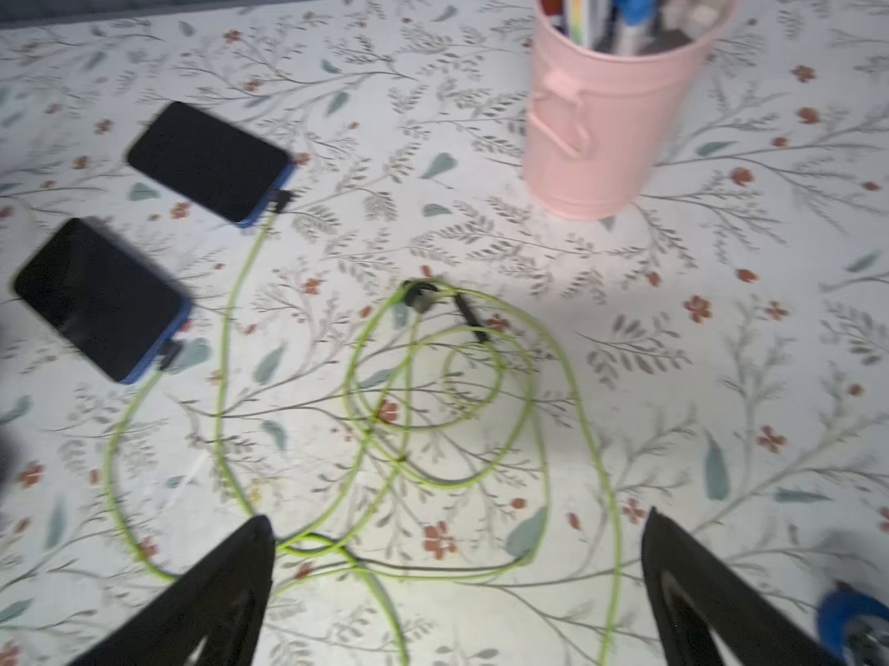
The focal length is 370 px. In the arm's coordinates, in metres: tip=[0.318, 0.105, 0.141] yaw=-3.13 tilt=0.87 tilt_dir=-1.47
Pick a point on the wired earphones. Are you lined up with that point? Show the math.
Wired earphones: at (455, 484)
Going straight down, the gripper lands at: (487, 517)
Gap right in the picture ≈ -0.019 m
Gap up in the picture ≈ 0.016 m
Picture right, in the arm's axes = (cos(yaw), sin(yaw)) = (cos(-3.13), sin(-3.13)) = (-1.000, -0.012)
Picture up, in the arm's axes = (-sin(yaw), cos(yaw)) = (0.012, -1.000)
Move = gap right * picture right + gap up * picture up = -0.019 * (-1.000, -0.012) + 0.016 * (0.012, -1.000) = (0.019, -0.016) m
Goal = tip + move = (0.318, 0.105) + (0.019, -0.016) = (0.337, 0.089) m
Length of the move = sqrt(0.019^2 + (-0.016)^2) = 0.025 m
Lined up (within 0.02 m)? 0.025 >= 0.02, so no
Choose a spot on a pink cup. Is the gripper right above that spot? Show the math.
Pink cup: at (598, 145)
Going straight down, the gripper lands at: (487, 517)
Gap right in the picture ≈ 0.065 m
Gap up in the picture ≈ 0.173 m
Picture right, in the arm's axes = (cos(yaw), sin(yaw)) = (cos(-3.13), sin(-3.13)) = (-1.000, -0.012)
Picture up, in the arm's axes = (-sin(yaw), cos(yaw)) = (0.012, -1.000)
Move = gap right * picture right + gap up * picture up = 0.065 * (-1.000, -0.012) + 0.173 * (0.012, -1.000) = (-0.063, -0.174) m
Goal = tip + move = (0.318, 0.105) + (-0.063, -0.174) = (0.255, -0.069) m
Length of the move = sqrt((-0.063)^2 + (-0.174)^2) = 0.185 m
Lined up (within 0.02 m)? 0.185 >= 0.02, so no
